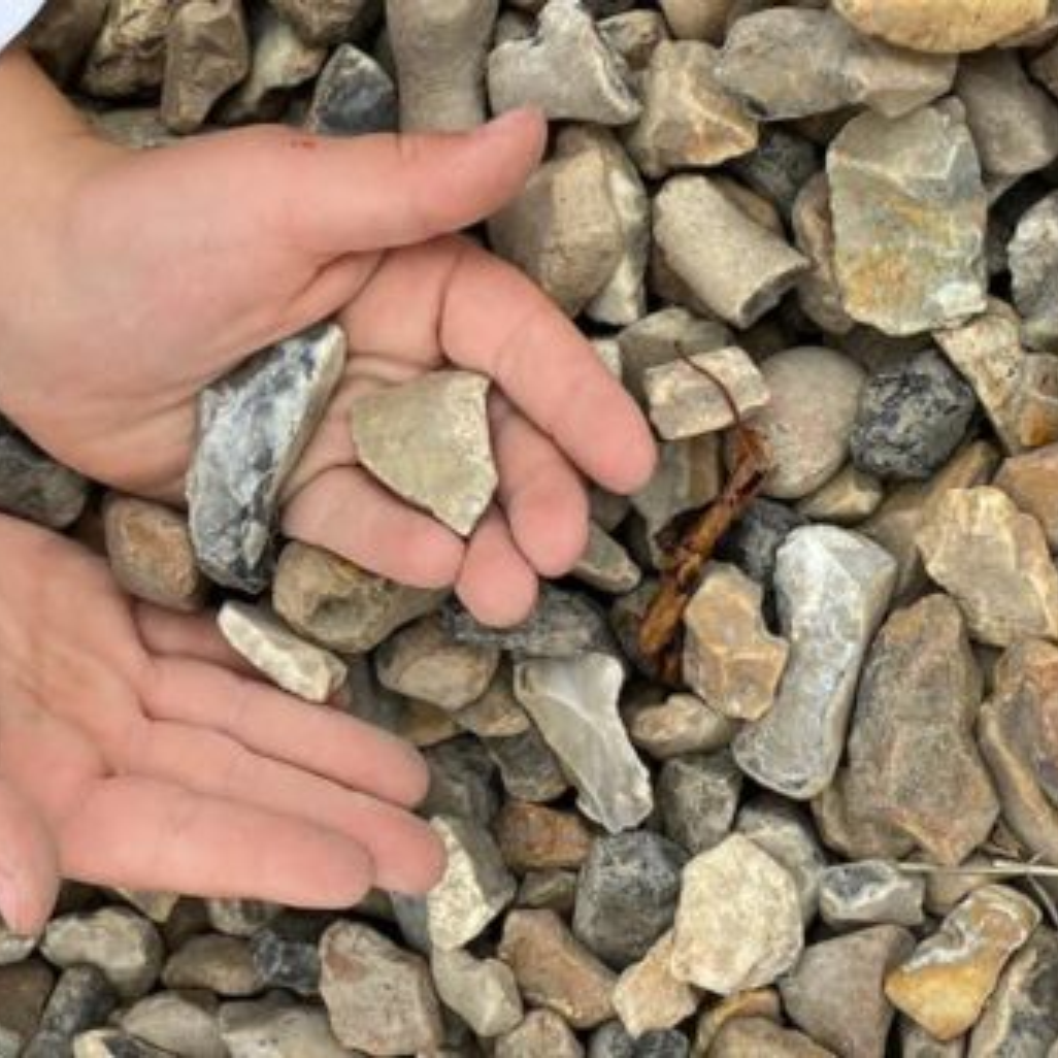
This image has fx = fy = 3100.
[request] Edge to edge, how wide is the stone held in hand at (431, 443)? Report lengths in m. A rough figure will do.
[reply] 0.02 m.
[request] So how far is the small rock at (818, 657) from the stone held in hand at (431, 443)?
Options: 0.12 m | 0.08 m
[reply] 0.08 m
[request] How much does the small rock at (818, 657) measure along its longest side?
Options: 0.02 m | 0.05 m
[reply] 0.05 m
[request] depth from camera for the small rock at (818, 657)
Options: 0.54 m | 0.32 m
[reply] 0.54 m
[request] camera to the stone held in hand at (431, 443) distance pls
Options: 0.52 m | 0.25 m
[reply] 0.52 m
